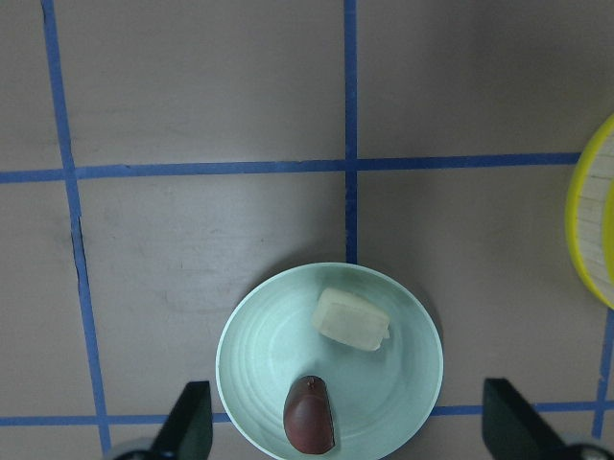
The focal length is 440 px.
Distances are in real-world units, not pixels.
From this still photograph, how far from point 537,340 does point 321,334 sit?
0.661 ft

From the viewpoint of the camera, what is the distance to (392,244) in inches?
15.53

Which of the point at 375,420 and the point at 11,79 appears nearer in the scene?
the point at 11,79

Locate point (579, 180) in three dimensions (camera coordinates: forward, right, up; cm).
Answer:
(37.1, 22.5, 4.1)

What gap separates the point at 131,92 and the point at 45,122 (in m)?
0.08

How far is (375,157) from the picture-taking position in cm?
37.8

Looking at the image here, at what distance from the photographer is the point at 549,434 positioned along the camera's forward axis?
11.2 centimetres

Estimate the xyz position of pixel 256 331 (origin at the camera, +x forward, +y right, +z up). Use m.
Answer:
(0.405, -0.050, -0.093)

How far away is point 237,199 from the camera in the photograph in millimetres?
385

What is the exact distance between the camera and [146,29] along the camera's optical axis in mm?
357

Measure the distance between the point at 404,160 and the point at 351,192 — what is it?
0.05 metres

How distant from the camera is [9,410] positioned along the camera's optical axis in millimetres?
426

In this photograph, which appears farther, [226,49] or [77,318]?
[77,318]

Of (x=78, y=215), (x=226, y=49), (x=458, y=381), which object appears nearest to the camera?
(x=226, y=49)

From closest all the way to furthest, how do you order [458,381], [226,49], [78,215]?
[226,49]
[78,215]
[458,381]

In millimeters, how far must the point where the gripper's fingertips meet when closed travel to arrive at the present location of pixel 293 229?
239

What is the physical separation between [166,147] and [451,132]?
0.24 m

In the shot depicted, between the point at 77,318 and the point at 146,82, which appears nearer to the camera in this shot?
the point at 146,82

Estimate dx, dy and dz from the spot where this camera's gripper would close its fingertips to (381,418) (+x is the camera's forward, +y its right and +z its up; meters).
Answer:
(0.260, 0.055, -0.121)

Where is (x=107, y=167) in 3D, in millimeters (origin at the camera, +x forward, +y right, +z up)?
(379, -174, 53)

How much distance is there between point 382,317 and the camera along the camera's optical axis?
1.201 ft

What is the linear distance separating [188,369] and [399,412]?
0.662 feet

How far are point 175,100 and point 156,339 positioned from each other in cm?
21.6

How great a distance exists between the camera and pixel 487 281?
15.80 inches

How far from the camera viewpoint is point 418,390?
40.5 cm

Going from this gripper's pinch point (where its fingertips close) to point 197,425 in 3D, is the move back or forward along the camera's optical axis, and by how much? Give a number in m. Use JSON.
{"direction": "back", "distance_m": 0.031}

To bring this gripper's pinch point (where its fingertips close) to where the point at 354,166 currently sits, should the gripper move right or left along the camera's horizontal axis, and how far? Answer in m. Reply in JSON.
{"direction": "right", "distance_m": 0.025}
